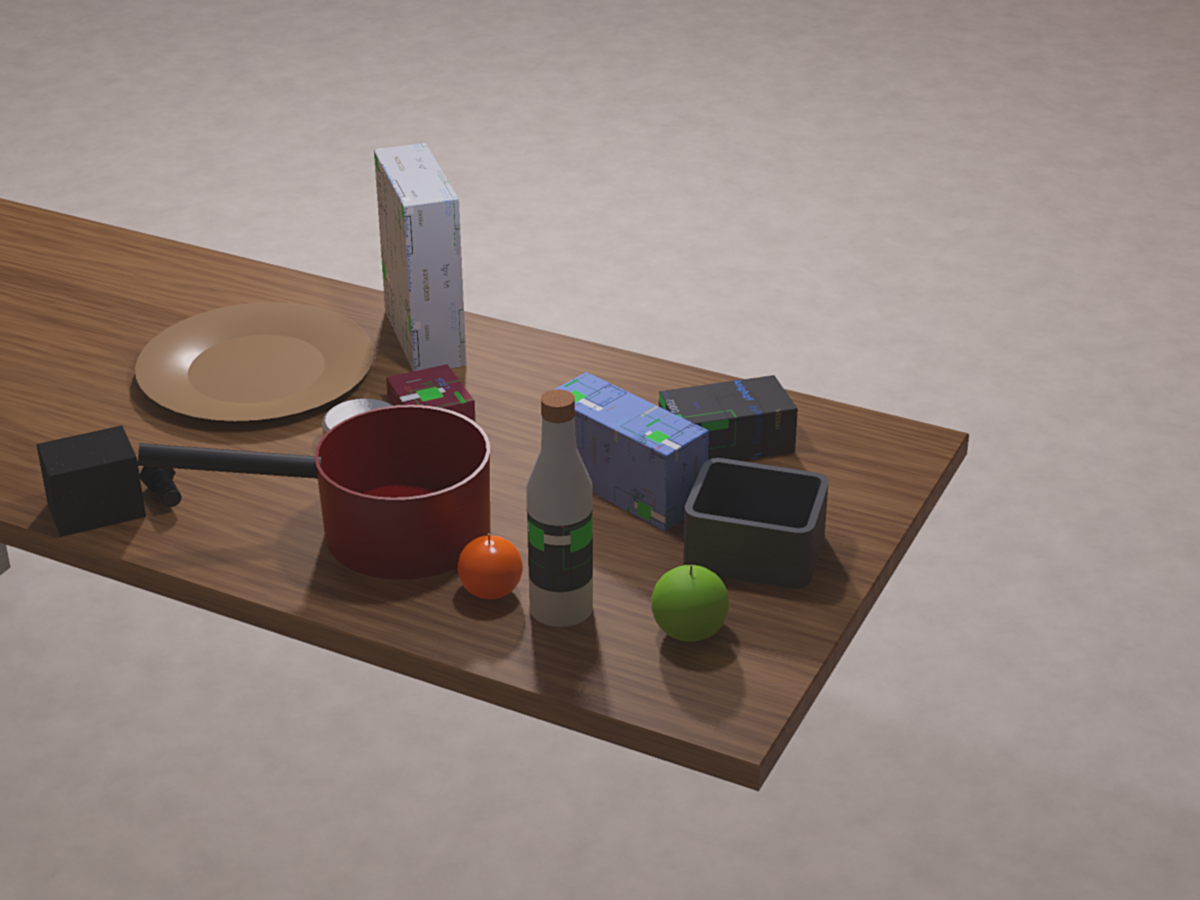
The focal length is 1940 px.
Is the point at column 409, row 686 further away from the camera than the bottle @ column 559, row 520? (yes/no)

yes

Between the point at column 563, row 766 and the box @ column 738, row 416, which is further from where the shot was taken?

the point at column 563, row 766

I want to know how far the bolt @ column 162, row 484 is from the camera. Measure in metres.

roughly 2.0 m

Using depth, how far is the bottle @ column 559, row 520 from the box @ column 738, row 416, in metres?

roughly 0.3 m

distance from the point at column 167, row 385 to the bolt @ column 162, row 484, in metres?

roughly 0.2 m

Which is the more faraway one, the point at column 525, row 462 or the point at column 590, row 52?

the point at column 590, row 52

